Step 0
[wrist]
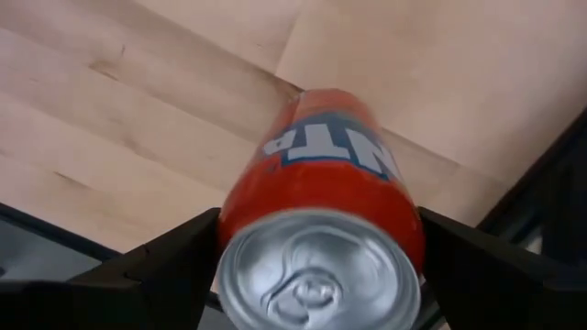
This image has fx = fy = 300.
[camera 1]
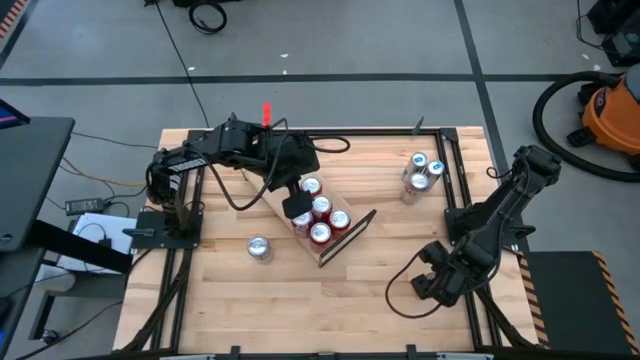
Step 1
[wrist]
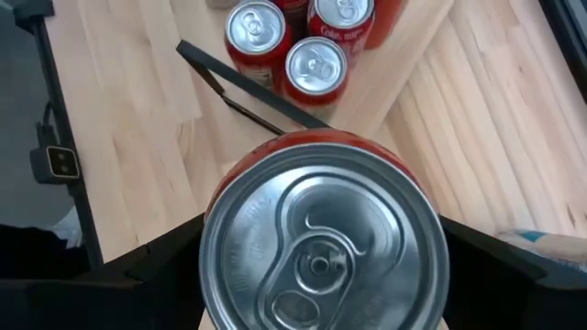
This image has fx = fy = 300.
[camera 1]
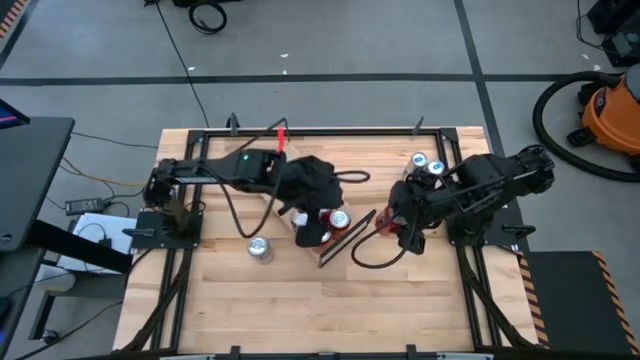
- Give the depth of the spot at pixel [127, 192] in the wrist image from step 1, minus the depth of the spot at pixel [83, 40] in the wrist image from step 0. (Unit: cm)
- 24.6cm
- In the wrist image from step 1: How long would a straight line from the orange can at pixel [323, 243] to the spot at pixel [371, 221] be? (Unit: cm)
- 1.4cm
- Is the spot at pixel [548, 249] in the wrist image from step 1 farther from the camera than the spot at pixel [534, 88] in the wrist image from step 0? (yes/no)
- Yes
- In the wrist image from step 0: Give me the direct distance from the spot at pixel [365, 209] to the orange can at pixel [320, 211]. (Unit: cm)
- 1.2cm
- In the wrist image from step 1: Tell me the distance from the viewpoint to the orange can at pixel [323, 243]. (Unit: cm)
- 7.8cm
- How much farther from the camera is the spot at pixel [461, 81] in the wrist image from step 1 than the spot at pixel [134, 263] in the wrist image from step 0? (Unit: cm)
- 36.6cm
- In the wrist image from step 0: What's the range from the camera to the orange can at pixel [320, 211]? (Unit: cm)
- 7.6cm
